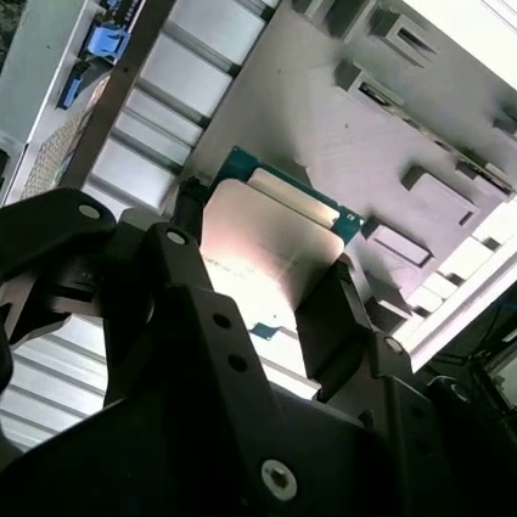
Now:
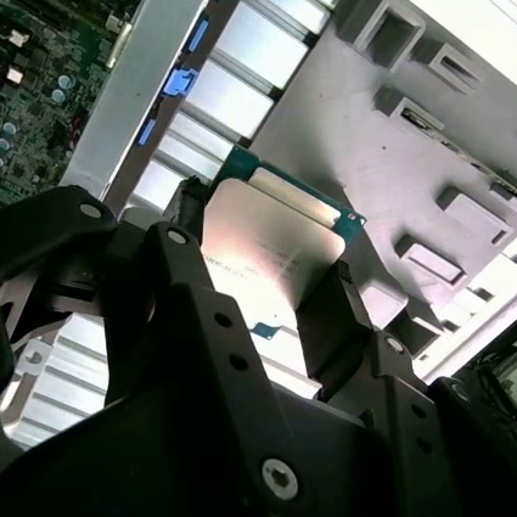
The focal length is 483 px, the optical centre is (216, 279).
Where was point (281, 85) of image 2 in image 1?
[239, 61]
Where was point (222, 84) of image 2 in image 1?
[177, 60]
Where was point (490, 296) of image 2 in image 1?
[462, 280]
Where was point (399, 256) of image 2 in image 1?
[365, 237]
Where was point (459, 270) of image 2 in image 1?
[427, 253]
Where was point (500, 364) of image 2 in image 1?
[491, 360]
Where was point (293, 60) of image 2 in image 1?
[251, 35]
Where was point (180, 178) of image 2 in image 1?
[140, 158]
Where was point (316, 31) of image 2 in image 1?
[272, 4]
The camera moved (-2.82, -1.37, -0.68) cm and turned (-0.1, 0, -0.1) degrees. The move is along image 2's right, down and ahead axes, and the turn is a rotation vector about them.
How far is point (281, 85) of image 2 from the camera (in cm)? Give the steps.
In image 1: (239, 61)
Lens distortion: small
With the camera's turn undone = (239, 61) rotated by (0.1, 0, 0.1) degrees = (239, 60)
Disparity in x = 239 - 281 = -42 px
Pixels from centre = 239 - 216 = 23 px
Depth = (focal length * move right - pixels from centre * move ahead) / disparity = (483 * (-2.82) - 23 * (-0.68)) / (-42) = (-1362.06 - (-15.64)) / (-42) = -1346.42 / (-42) = 32.1 cm
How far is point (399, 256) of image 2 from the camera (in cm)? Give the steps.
In image 1: (365, 237)
Lens distortion: small
With the camera's turn undone = (365, 237) rotated by (0.1, 0, 0.1) degrees = (365, 236)
Disparity in x = 365 - 399 = -34 px
Pixels from centre = 365 - 216 = 149 px
Depth = (focal length * move right - pixels from centre * move ahead) / disparity = (483 * (-2.82) - 149 * (-0.68)) / (-34) = (-1362.06 - (-101.32)) / (-34) = -1260.74 / (-34) = 37.1 cm
